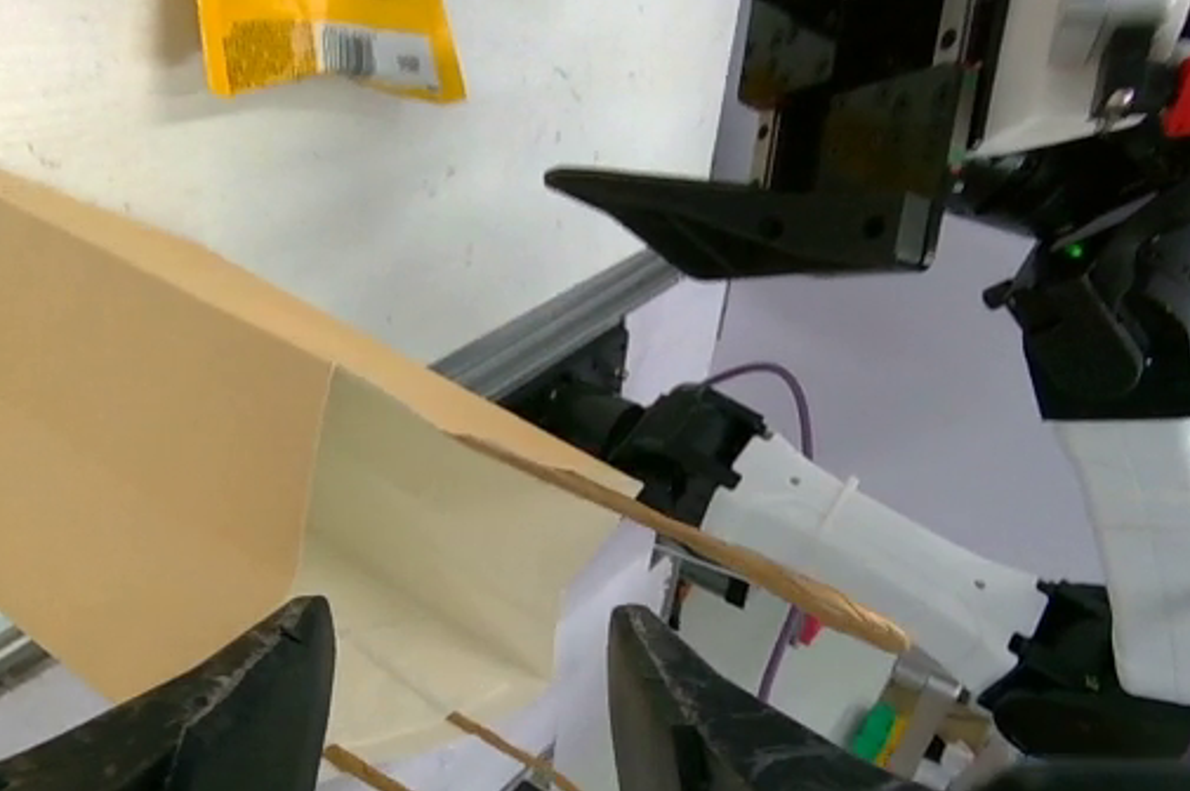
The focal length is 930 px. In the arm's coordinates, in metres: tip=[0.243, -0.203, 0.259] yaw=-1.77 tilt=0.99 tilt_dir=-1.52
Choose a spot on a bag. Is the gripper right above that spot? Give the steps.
Bag: pixel (119, 448)
Spot straight below the gripper: (231, 502)
Error right in the image ≈ -0.003 m
Error up in the image ≈ 0.004 m
Image right, in the arm's axes = (cos(yaw), sin(yaw)) = (cos(-1.77), sin(-1.77)) = (-0.198, -0.980)
Image up, in the arm's axes = (-sin(yaw), cos(yaw)) = (0.980, -0.198)
Move = error right × image right + error up × image up = -0.003 × (-0.198, -0.980) + 0.004 × (0.980, -0.198) = (0.005, 0.002) m
Target = tip + move = (0.243, -0.203) + (0.005, 0.002) = (0.248, -0.201) m
Length of the move = √(0.005² + 0.002²) = 0.005 m
Lined up (within 0.02 m)? 0.005 < 0.02, so yes
